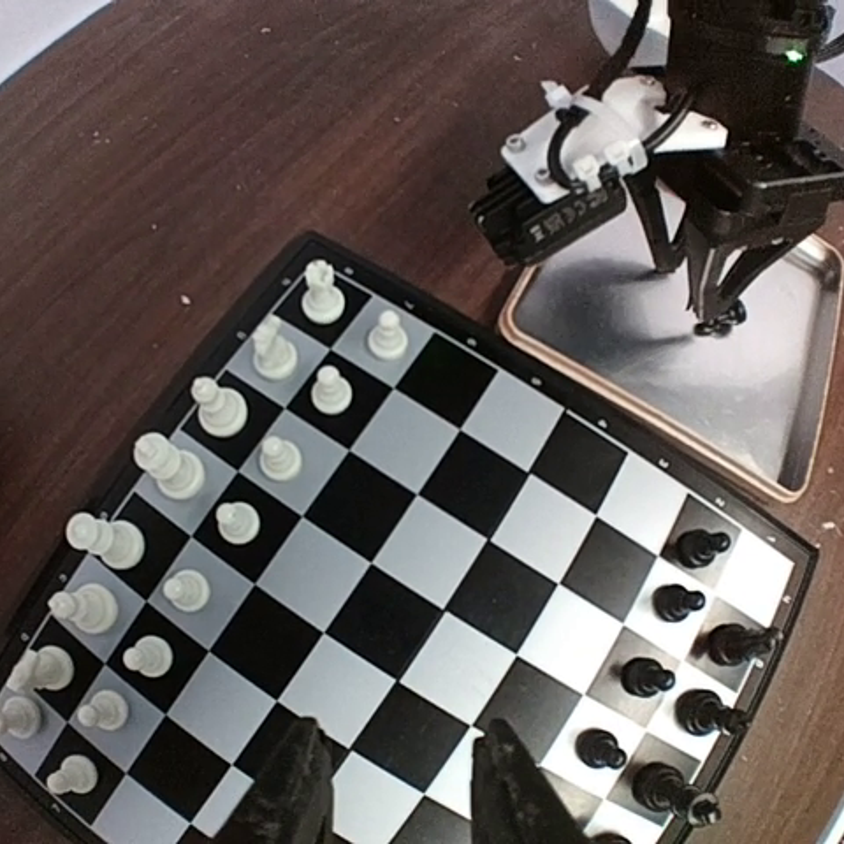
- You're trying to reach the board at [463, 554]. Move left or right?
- right
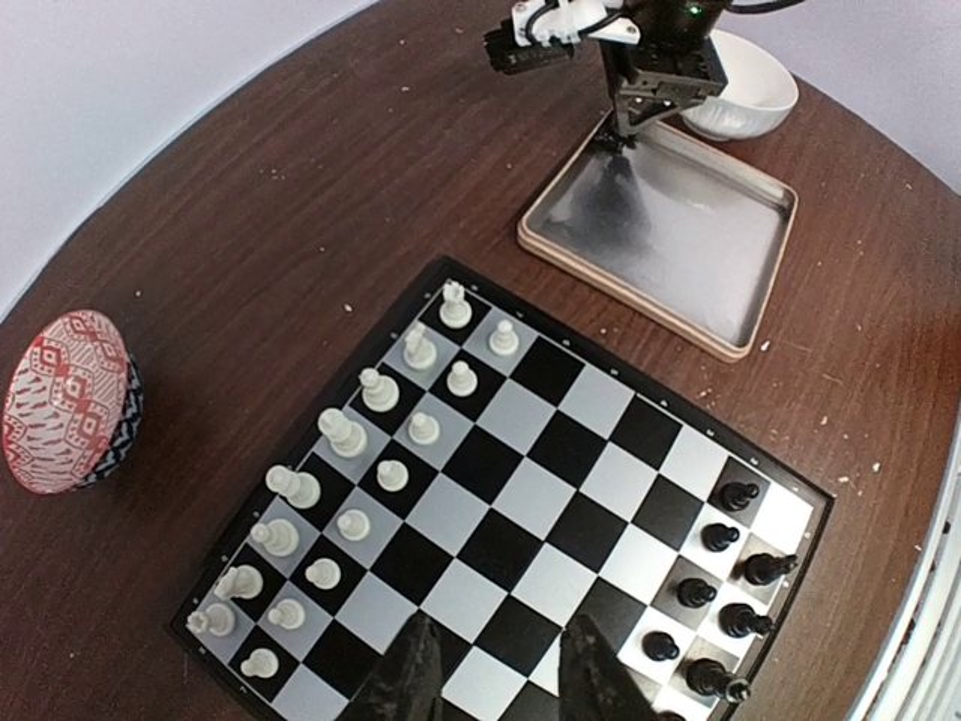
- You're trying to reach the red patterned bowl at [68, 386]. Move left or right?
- left
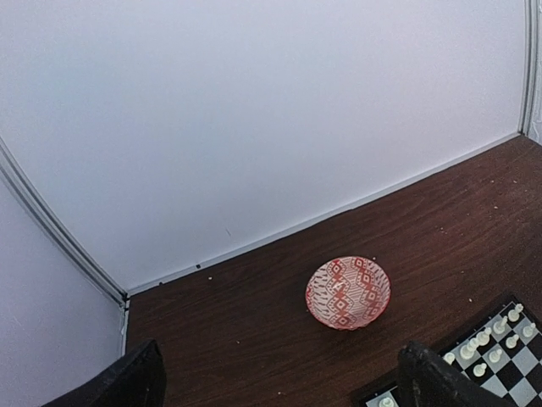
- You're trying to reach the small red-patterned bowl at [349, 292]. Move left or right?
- right
